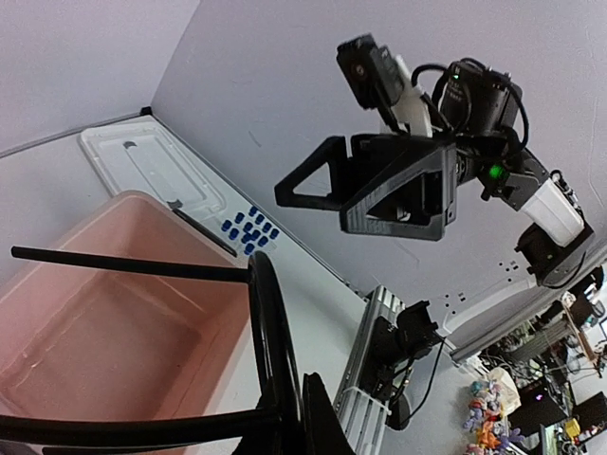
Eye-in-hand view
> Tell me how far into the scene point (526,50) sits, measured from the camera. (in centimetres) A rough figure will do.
Roughly 43cm.
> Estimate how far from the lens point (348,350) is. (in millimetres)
Somewhere near 584mm.
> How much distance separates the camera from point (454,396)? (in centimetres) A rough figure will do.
It's 63cm away.
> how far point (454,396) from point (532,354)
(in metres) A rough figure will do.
Roughly 2.44m.
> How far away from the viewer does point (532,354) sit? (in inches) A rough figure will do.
Maybe 85in.
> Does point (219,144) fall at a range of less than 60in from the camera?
Yes
